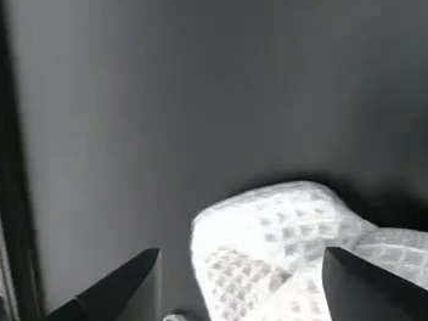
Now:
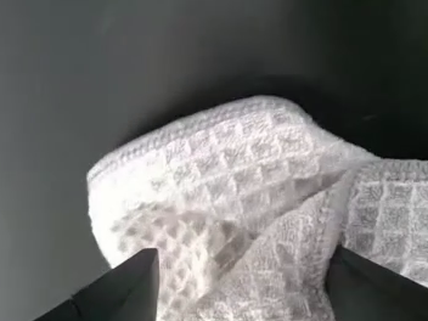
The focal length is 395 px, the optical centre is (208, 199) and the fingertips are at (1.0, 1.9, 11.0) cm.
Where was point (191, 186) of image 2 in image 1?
[255, 235]
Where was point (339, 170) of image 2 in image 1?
[351, 235]
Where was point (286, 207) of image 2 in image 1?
[314, 255]
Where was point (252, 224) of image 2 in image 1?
[289, 265]
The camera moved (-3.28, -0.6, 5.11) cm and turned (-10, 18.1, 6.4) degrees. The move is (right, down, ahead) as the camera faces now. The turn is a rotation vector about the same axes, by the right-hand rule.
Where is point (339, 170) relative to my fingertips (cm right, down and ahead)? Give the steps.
Match in image 1: (351, 235)
Lens distortion: small
Without the rotation = (351, 235) rotated by (10, -18.1, -6.4) degrees = (220, 157)
Shift in x = 220 - 339 = -119 px
Pixels from centre = 220 - 208 = 12 px
Depth = (focal length · move right - pixels from centre · move ahead) / shift = (395 · (-3.28) - 12 · 5.11) / (-119) = (-1295.6 - 61.32) / (-119) = -1356.92 / (-119) = 11.4 cm
Right of the camera = (x - centre x) · depth / focal length = (339 - 208) · 11.4 / 395 = 3.8 cm
Down from the camera = (y - centre y) · depth / focal length = (170 - 199) · 11.4 / 395 = -0.8 cm
Offset = (right, down, depth) - fingertips = (3.8, -0.8, 11.4) - (1.0, 1.9, 11.0) = (2.8, -2.7, 0.4) cm
Is that point where the fingertips would close? no
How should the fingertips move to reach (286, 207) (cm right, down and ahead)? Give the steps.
Match in image 1: (314, 255)
Lens distortion: small
Without the rotation = (314, 255) rotated by (10, -18.1, -6.4) degrees = (188, 180)
Shift in x = 188 - 286 = -98 px
Pixels from centre = 188 - 208 = -20 px
Depth = (focal length · move right - pixels from centre · move ahead) / shift = (395 · (-3.28) - (-20) · 5.11) / (-98) = (-1295.6 - (-102.2)) / (-98) = -1193.4 / (-98) = 12.2 cm
Right of the camera = (x - centre x) · depth / focal length = (286 - 208) · 12.2 / 395 = 2.4 cm
Down from the camera = (y - centre y) · depth / focal length = (207 - 199) · 12.2 / 395 = 0.2 cm
Offset = (right, down, depth) - fingertips = (2.4, 0.2, 12.2) - (1.0, 1.9, 11.0) = (1.4, -1.7, 1.2) cm
Is that point where the fingertips would close? no
